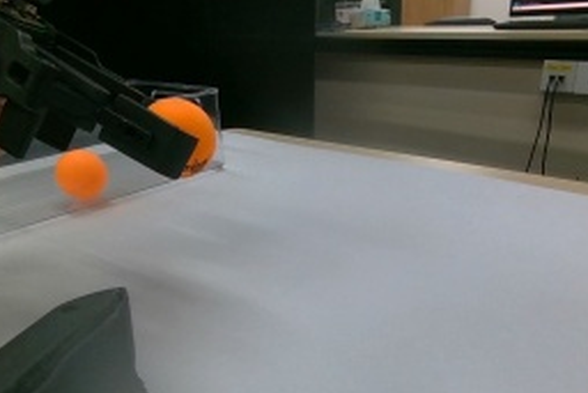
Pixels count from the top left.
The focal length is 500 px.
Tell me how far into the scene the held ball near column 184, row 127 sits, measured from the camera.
24.4 centimetres
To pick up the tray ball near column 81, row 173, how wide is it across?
3.7 centimetres
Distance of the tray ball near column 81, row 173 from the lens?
38.8 centimetres
